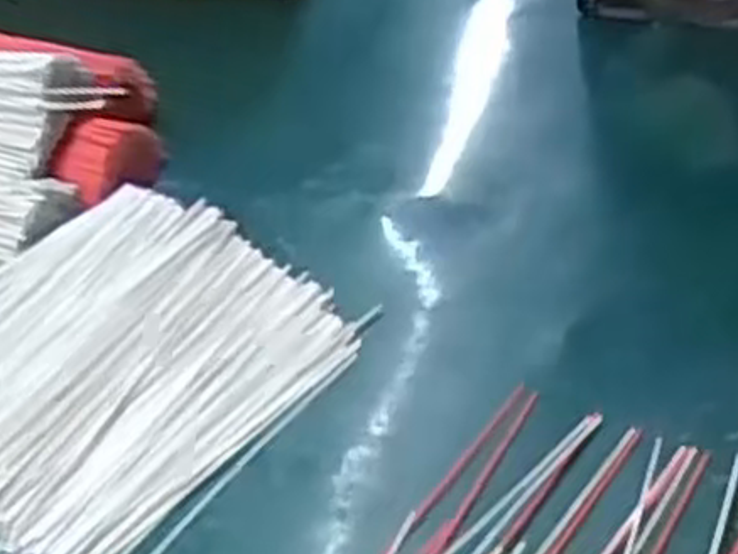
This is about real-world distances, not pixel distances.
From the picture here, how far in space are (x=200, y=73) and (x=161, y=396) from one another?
21.2 cm

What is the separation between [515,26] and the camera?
0.64 metres

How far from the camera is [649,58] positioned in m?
0.64

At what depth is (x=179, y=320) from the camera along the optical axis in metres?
0.48

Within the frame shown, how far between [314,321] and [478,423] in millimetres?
77

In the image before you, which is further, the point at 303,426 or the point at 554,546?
the point at 303,426

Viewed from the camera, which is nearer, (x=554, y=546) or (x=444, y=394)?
(x=554, y=546)

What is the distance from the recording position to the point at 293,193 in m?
0.55

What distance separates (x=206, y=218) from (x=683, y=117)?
0.916ft

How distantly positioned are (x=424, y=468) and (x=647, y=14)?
0.30 m

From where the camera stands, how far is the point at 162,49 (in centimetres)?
64.3

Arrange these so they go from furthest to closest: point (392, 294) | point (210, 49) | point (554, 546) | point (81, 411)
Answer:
1. point (210, 49)
2. point (392, 294)
3. point (81, 411)
4. point (554, 546)

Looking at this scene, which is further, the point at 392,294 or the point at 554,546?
the point at 392,294

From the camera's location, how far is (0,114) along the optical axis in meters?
0.53

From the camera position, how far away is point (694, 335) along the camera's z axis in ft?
1.56

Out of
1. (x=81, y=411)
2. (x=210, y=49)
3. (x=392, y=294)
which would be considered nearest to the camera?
(x=81, y=411)

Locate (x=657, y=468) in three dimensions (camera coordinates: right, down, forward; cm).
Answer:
(9.8, 6.5, 42.8)

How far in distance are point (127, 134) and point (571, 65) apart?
23.5 centimetres

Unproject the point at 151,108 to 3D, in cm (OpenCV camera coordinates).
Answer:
(-10.3, -8.0, 60.1)

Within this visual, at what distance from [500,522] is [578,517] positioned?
0.03 metres

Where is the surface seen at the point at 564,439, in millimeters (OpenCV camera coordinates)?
(68, 56, 437)

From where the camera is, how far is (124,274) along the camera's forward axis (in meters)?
0.49

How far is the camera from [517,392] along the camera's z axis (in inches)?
17.99
